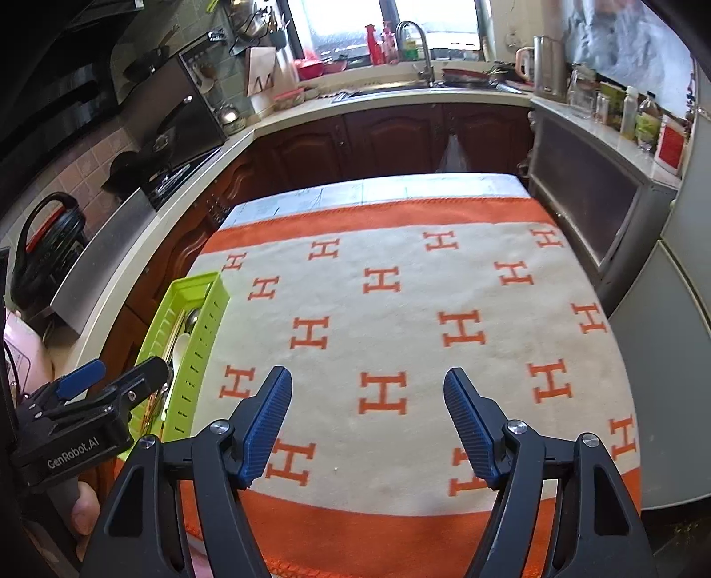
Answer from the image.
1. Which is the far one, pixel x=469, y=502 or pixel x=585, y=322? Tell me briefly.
Between pixel x=469, y=502 and pixel x=585, y=322, the greater distance from the camera belongs to pixel x=585, y=322.
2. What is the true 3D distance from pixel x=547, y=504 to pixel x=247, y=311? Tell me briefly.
The 3D distance between pixel x=547, y=504 and pixel x=247, y=311 comes to 16.8 in.
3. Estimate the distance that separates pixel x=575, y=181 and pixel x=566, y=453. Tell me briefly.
Between pixel x=575, y=181 and pixel x=566, y=453, the distance is 35.3 in.
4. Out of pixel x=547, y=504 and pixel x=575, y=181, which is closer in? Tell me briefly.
Measured from the camera, the closer of pixel x=547, y=504 and pixel x=575, y=181 is pixel x=547, y=504.
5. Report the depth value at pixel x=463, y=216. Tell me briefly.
The z-distance from the camera to pixel x=463, y=216 is 15.9 in.
